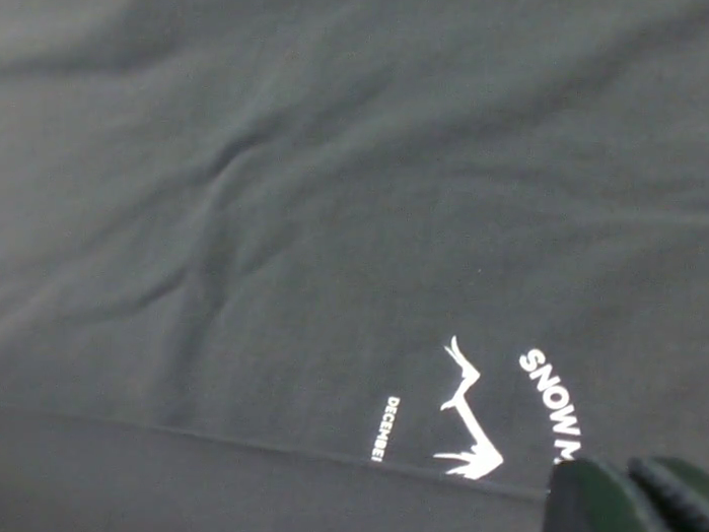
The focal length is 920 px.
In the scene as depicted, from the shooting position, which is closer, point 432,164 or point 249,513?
point 249,513

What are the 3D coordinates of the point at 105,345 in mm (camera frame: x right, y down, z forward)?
(-107, 34, 391)

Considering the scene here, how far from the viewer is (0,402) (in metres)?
0.385

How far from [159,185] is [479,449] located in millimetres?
189

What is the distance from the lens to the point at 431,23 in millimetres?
444

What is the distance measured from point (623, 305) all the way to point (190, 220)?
18.8 cm

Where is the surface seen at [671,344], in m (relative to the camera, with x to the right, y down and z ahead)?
(0.120, 0.030, 0.360)

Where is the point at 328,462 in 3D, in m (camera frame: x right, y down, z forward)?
(-0.010, 0.077, 0.358)

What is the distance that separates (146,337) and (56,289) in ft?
0.169

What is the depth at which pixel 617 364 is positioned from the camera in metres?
0.360

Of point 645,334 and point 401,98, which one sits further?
point 401,98

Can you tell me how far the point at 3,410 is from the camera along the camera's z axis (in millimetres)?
384

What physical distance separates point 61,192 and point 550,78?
0.231 meters

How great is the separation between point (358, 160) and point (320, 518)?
6.29 inches

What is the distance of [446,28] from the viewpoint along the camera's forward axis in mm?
442

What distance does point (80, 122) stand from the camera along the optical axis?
17.67 inches

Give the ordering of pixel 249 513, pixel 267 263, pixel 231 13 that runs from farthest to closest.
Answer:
1. pixel 231 13
2. pixel 267 263
3. pixel 249 513

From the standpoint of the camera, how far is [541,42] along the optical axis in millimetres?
431

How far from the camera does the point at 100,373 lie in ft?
1.263

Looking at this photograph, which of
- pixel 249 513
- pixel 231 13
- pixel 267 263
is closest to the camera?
pixel 249 513

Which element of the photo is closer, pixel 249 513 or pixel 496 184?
pixel 249 513

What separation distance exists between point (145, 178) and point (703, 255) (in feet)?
0.798

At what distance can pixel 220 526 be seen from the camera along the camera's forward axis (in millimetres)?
351
